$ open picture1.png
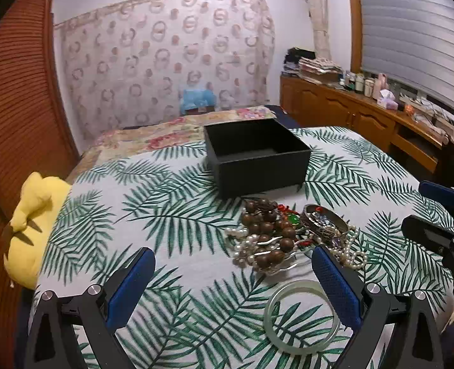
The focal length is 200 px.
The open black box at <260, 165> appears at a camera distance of 23.3 centimetres.
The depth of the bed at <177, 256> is 19.1 centimetres.
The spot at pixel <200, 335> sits 12.6 centimetres from the camera.
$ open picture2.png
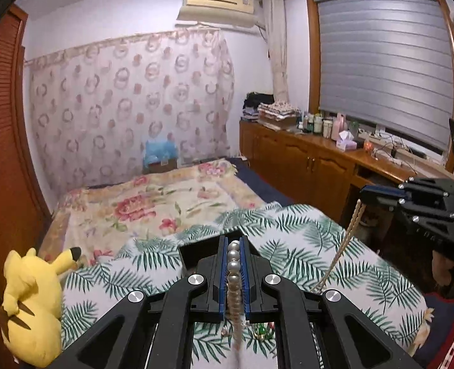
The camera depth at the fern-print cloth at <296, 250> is 39.4 centimetres.
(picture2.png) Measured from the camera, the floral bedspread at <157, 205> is 108.4 centimetres away.
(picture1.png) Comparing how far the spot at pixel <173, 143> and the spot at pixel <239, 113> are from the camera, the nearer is the spot at pixel <173, 143>.
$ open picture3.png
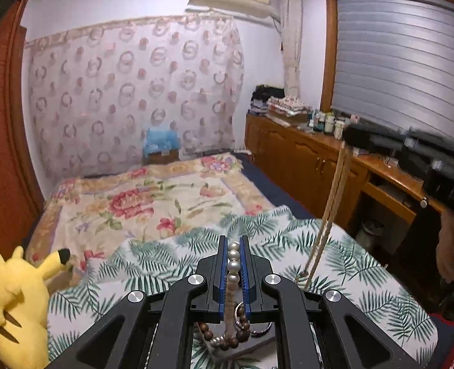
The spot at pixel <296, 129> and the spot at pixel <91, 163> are 201.5 centimetres apart.
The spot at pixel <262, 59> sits 188.2 centimetres from the camera.
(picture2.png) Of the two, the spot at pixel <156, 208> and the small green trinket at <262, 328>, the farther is the spot at pixel <156, 208>.
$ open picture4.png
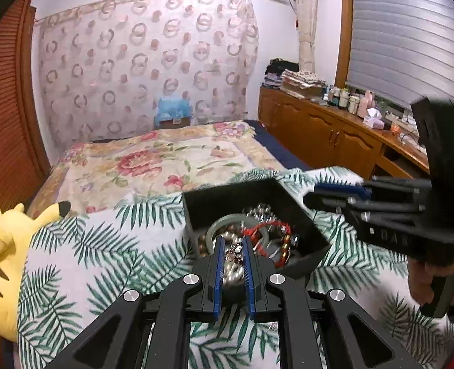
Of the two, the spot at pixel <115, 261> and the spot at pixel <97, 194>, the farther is the spot at pixel <97, 194>.
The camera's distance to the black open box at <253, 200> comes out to 26.9 centimetres.
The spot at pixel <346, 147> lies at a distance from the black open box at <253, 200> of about 125.3 centimetres.
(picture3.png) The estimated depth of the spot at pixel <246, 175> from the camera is 130.2 centimetres.
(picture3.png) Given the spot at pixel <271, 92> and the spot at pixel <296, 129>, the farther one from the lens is the spot at pixel <271, 92>.
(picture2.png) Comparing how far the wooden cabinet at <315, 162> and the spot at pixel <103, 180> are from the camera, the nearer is the wooden cabinet at <315, 162>.
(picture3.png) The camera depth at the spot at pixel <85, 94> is 132.7 centimetres.
